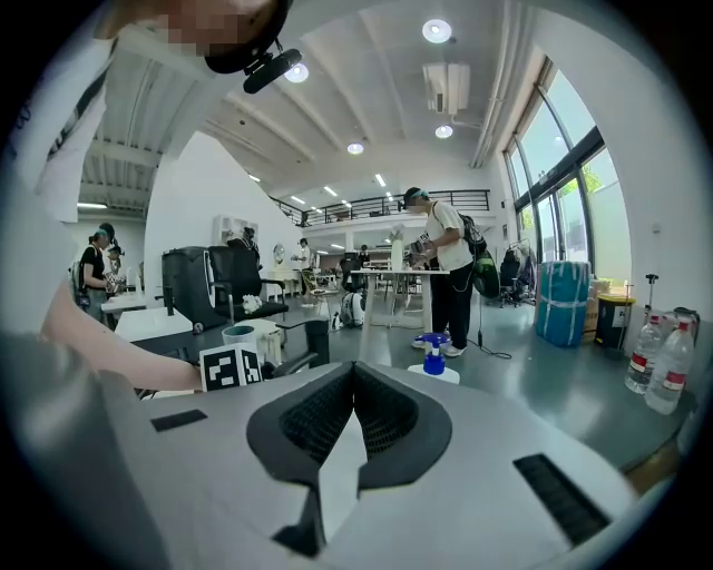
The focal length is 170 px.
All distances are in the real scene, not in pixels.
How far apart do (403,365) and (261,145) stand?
7.613m

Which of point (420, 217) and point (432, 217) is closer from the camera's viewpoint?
point (432, 217)

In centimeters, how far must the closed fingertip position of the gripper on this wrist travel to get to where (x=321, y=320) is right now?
18.4

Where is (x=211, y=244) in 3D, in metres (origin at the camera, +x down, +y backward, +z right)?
(-0.708, -2.586, -2.813)

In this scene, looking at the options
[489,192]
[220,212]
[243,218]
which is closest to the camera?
[220,212]

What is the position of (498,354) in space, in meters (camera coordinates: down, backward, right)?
(0.681, -1.208, 1.303)

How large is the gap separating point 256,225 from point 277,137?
3814 mm

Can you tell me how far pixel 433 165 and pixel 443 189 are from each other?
0.929 meters

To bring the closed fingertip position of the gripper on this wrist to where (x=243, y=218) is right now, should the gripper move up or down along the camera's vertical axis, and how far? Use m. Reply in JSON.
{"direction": "up", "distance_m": 1.457}

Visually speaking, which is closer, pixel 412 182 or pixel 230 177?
pixel 230 177

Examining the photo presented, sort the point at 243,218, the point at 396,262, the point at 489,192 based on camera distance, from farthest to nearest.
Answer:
the point at 489,192
the point at 243,218
the point at 396,262

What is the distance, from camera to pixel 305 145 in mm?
5221

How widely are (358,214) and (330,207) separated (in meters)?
1.312

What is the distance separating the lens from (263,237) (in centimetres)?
381.5

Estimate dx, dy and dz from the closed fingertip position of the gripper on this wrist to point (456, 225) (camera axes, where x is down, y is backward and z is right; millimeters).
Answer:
(-477, -1027, 756)

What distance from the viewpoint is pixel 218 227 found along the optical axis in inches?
102.04

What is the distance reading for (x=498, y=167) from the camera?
3367mm

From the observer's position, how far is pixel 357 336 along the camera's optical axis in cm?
187.9

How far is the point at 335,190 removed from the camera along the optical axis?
6429mm

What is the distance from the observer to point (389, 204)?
230.89 inches

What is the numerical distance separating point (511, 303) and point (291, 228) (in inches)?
244.17

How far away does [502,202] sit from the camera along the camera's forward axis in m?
3.548

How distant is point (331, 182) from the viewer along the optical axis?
5957 mm

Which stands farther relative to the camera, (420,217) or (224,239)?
(420,217)

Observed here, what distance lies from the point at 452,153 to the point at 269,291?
7.088 meters

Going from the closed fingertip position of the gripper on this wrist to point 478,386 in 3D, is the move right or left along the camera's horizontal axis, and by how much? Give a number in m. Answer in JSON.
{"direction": "right", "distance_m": 0.820}

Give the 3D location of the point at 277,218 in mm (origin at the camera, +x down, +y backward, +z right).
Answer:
(-1734, -4249, -2206)
